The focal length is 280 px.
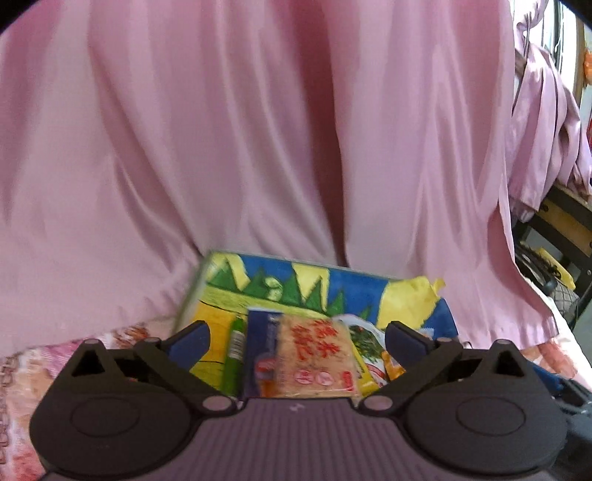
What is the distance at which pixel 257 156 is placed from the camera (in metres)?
0.345

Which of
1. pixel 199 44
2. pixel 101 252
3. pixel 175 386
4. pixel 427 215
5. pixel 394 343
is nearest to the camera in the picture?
pixel 175 386

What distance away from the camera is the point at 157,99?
22.9 centimetres

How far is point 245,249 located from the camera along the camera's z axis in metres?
0.401

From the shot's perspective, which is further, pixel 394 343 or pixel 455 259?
pixel 455 259

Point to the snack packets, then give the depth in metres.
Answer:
(315,359), 0.236 metres

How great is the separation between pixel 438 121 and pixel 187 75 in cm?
35.0

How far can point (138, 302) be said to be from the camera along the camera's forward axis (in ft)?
0.982

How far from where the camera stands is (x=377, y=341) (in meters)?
0.320

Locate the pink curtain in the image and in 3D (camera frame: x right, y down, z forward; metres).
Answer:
[259, 129], at (-0.050, -0.164, 0.323)

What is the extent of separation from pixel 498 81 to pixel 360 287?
40.1cm

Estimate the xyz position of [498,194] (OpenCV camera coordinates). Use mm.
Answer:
(368, -116, 395)

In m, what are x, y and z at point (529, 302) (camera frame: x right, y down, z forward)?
(0.400, 0.078, 0.344)

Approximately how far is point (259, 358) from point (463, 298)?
0.351 meters

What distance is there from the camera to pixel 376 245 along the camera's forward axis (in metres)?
0.408

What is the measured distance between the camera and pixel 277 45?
0.267m

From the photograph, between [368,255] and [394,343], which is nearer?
[394,343]

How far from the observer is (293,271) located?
0.393 meters

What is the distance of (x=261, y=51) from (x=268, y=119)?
3.63 inches
